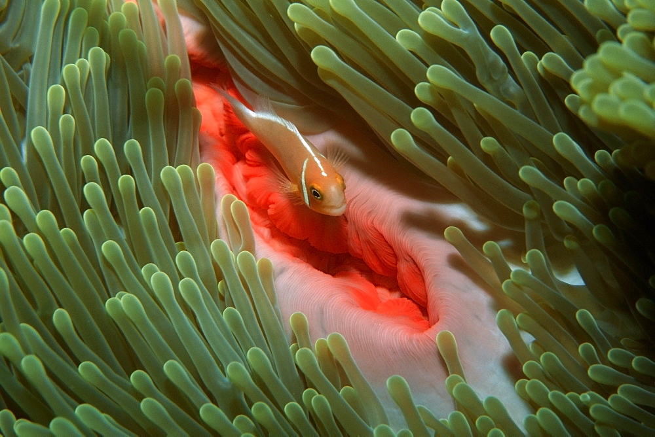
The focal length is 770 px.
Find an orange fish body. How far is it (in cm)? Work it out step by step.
Location: (295, 158)
Edge pixels: (220, 89), (343, 212)
Span in pixels = sqrt((343 - 220)^2 + (212 - 89)^2) = 174 px
Physical span ≈ 6.5 cm
Distance from the camera = focal length * physical span / span in pixels = 770 * 6.5 / 174 = 28.8 cm
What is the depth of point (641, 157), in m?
0.210
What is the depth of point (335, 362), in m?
0.243
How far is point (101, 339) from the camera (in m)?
0.236
